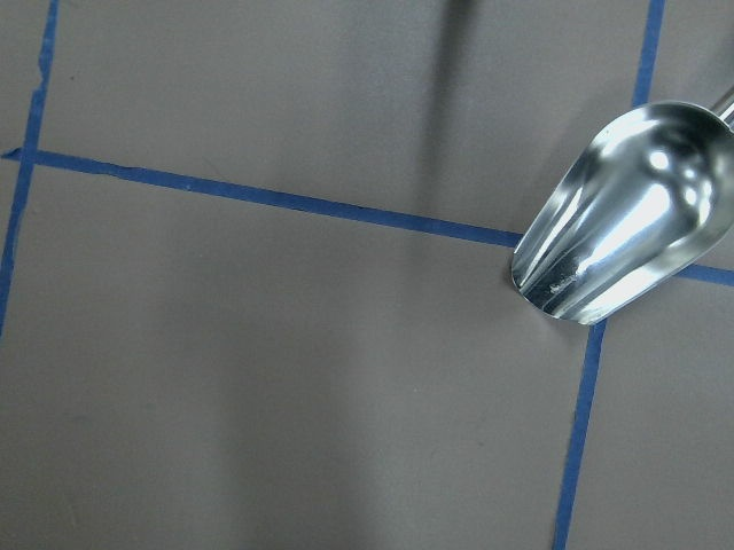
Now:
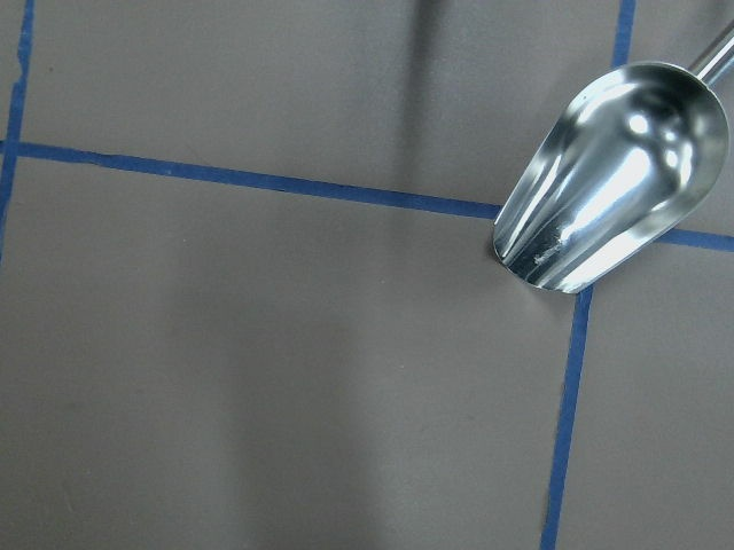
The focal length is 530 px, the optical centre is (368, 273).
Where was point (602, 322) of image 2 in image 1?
[615, 353]
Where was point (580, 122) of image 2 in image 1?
[603, 155]
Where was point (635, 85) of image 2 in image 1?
[658, 122]
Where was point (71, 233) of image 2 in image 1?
[86, 244]
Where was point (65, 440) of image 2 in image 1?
[72, 453]
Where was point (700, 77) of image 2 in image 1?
[722, 118]
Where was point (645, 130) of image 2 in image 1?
[665, 166]
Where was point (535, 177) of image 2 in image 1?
[556, 208]
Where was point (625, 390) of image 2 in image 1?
[635, 421]
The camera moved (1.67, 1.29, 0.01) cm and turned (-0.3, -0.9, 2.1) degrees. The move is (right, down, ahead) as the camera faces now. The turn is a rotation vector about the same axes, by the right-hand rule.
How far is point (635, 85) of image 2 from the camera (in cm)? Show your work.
Same point in image 1: (658, 122)
Lens distortion: small
With the camera's turn undone = (658, 122) rotated by (0.3, 0.9, -2.1) degrees = (664, 107)
Shift in x = 664 - 635 = 29 px
Pixels from centre = 664 - 368 = 296 px
Depth = (focal length * move right - pixels from centre * move ahead) / shift = (530 * 1.67 - 296 * 0.01) / 29 = (885.1 - 2.96) / 29 = 882.14 / 29 = 30.4 cm
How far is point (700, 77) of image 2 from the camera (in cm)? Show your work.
Same point in image 1: (722, 118)
Lens distortion: small
With the camera's turn undone = (722, 118) rotated by (0.3, 0.9, -2.1) degrees = (729, 100)
Shift in x = 729 - 700 = 29 px
Pixels from centre = 729 - 368 = 361 px
Depth = (focal length * move right - pixels from centre * move ahead) / shift = (530 * 1.67 - 361 * 0.01) / 29 = (885.1 - 3.61) / 29 = 881.49 / 29 = 30.4 cm
